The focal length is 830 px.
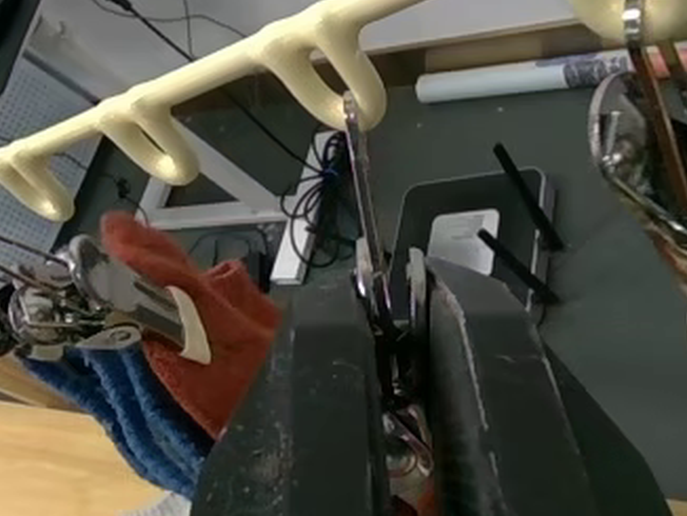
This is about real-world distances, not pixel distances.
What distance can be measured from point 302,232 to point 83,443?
32.89 inches

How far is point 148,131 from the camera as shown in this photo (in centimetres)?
11.8

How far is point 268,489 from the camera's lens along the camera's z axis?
2.57 inches

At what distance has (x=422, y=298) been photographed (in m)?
0.097

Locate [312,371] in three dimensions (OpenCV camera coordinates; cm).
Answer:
(-0.3, 1.0, 7.6)

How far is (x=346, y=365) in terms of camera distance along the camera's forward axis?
7.7cm

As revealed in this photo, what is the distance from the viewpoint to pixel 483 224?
1.134m

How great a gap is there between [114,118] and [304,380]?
0.205 ft

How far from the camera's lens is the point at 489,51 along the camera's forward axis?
51.68 inches

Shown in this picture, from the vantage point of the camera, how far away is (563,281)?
109.7 cm

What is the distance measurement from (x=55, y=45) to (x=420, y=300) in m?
1.144

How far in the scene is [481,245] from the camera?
1118 mm

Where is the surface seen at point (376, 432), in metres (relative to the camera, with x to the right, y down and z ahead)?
(0.003, 0.015, 0.070)

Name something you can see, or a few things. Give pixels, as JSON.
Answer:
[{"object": "metal clip", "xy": [380, 300]}]
